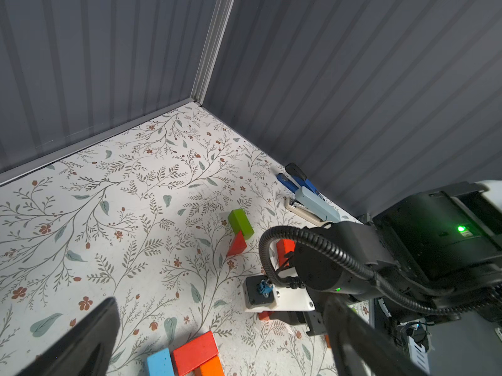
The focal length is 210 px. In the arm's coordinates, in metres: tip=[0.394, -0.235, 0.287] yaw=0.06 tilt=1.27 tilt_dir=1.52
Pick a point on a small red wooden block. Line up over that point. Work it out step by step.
Small red wooden block: at (199, 350)
Where the gripper would land: (152, 374)
Offset right in the image ≈ 0.054 m
Offset up in the image ≈ 0.023 m
Image right, in the arm's axes = (cos(yaw), sin(yaw)) = (cos(0.06), sin(0.06)) = (0.998, 0.060)
Image up, in the arm's axes = (-sin(yaw), cos(yaw)) = (-0.060, 0.998)
Move = offset right · image right + offset up · image up = 0.054 · (0.998, 0.060) + 0.023 · (-0.060, 0.998) = (0.053, 0.026) m
Goal = tip + move = (0.394, -0.235) + (0.053, 0.026) = (0.447, -0.209) m
Distance to move = √(0.053² + 0.026²) = 0.059 m
Lined up already (within 0.02 m)? 0.059 ≥ 0.02, so no
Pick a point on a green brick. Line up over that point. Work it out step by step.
Green brick: at (238, 220)
Where the gripper would land: (152, 374)
Offset right in the image ≈ 0.125 m
Offset up in the image ≈ 0.242 m
Image right, in the arm's axes = (cos(yaw), sin(yaw)) = (cos(0.06), sin(0.06)) = (0.998, 0.060)
Image up, in the arm's axes = (-sin(yaw), cos(yaw)) = (-0.060, 0.998)
Move = offset right · image right + offset up · image up = 0.125 · (0.998, 0.060) + 0.242 · (-0.060, 0.998) = (0.110, 0.249) m
Goal = tip + move = (0.394, -0.235) + (0.110, 0.249) = (0.504, 0.014) m
Distance to move = √(0.110² + 0.249²) = 0.272 m
Lined up already (within 0.02 m)? 0.272 ≥ 0.02, so no
